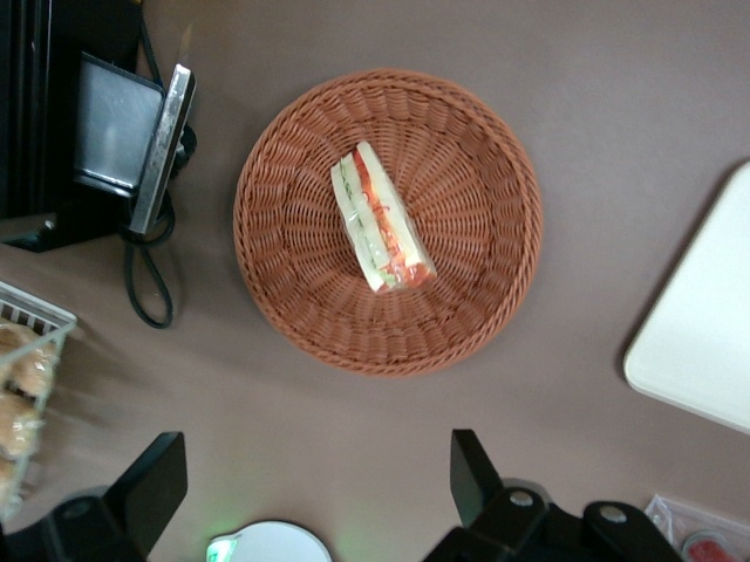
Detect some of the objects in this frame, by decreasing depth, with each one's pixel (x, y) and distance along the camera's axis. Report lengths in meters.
- clear plastic container: [677, 521], 0.557 m
- white plastic basket: [52, 323], 0.524 m
- wrapped bread roll: [33, 372], 0.505 m
- white tray: [691, 353], 0.494 m
- brown wicker basket: [468, 184], 0.450 m
- wrapped sandwich: [390, 254], 0.366 m

